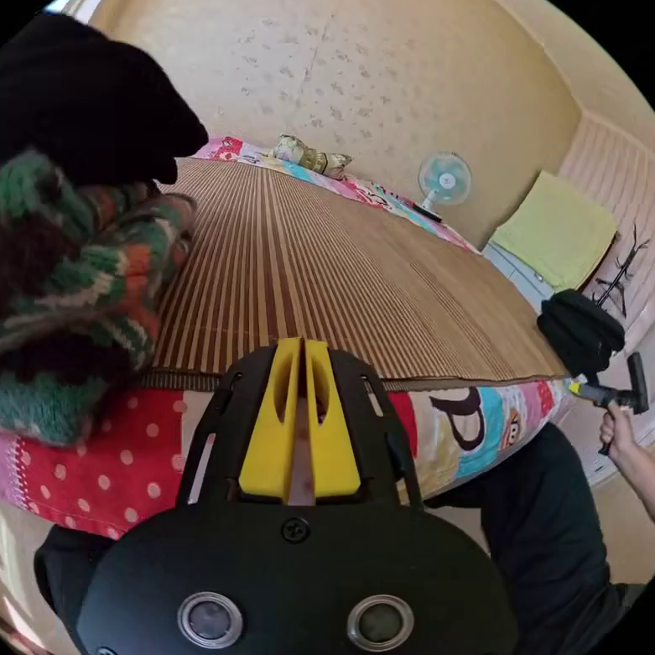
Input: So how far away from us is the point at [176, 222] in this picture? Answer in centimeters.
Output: Roughly 16.4 centimeters from the viewpoint.
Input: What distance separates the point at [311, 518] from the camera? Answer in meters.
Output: It's about 0.045 meters away.
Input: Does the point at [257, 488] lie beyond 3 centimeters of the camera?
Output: Yes
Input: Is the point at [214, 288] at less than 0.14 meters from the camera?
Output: No
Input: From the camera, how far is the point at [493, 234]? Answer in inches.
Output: 79.9 inches from the camera.
